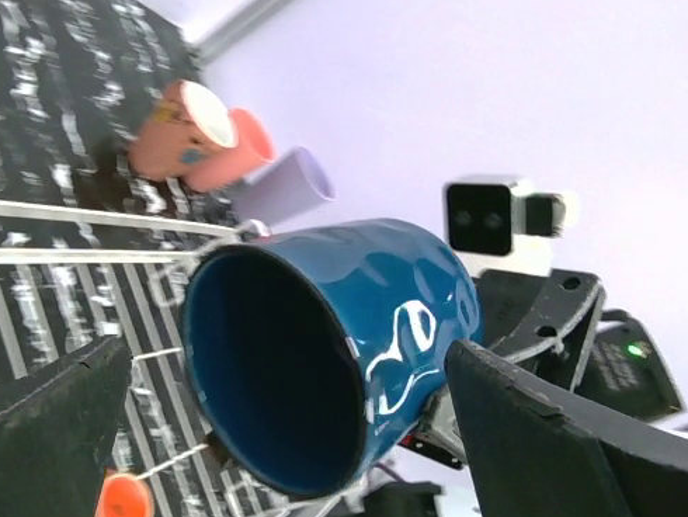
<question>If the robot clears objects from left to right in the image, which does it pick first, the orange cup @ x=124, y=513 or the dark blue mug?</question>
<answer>the orange cup</answer>
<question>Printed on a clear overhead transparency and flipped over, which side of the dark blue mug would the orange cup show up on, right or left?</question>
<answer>right</answer>
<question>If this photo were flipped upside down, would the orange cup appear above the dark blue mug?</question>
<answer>yes</answer>
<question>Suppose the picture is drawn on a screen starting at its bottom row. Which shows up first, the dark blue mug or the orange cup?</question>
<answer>the orange cup</answer>
